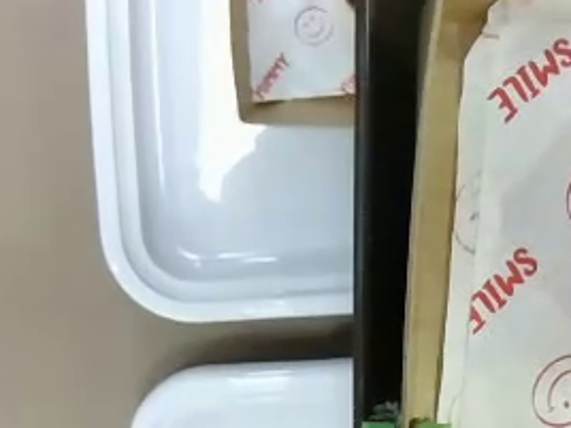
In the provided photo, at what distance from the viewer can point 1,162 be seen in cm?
37.8

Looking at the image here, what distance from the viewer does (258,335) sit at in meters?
0.39

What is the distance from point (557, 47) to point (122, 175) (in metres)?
0.25

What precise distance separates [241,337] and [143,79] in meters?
0.14

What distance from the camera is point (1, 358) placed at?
0.39 meters

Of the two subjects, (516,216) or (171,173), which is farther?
(171,173)

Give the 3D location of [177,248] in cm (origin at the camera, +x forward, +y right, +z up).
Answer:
(37.3, -5.3, -1.6)

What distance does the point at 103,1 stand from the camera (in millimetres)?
337

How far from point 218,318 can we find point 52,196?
0.11 meters

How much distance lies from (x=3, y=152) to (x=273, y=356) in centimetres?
17.5

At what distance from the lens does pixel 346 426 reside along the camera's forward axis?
389 millimetres

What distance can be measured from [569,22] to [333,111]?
222 millimetres

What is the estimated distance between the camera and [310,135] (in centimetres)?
36.8

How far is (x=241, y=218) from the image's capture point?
37.4 cm

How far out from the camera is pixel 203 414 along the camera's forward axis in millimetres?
384

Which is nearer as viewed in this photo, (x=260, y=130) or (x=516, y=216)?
(x=516, y=216)

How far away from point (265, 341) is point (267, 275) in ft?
0.13

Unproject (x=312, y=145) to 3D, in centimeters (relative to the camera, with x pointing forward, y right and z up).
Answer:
(36.8, 1.2, 3.3)

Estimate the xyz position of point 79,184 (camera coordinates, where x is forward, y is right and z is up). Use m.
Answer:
(0.380, -0.104, 0.016)

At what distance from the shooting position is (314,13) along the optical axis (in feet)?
1.17
